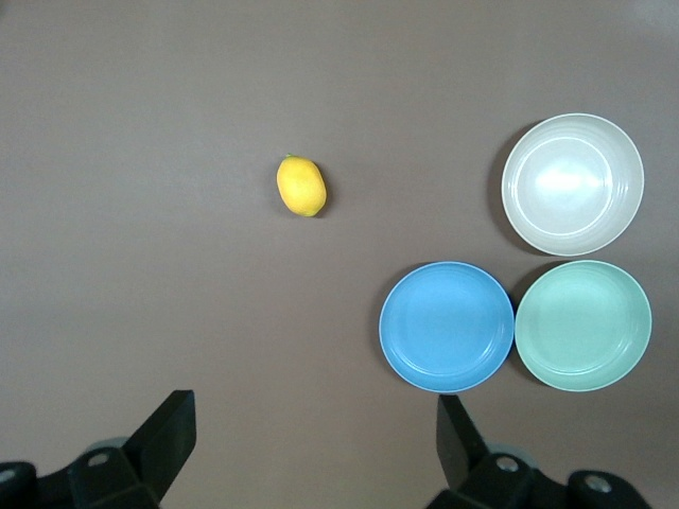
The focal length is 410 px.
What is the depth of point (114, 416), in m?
0.66
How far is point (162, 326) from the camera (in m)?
0.64
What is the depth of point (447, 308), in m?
0.62
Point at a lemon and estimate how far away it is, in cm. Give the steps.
Position in the image: (302, 191)
Opposite edges: (291, 155), (311, 215)
Size in the image = √((311 - 291)² + (215 - 155)²) = 63 px
Physical size ≈ 8.7 cm
Distance from the camera = focal length × physical size / size in the image = 410 × 8.7 / 63 = 56.6 cm
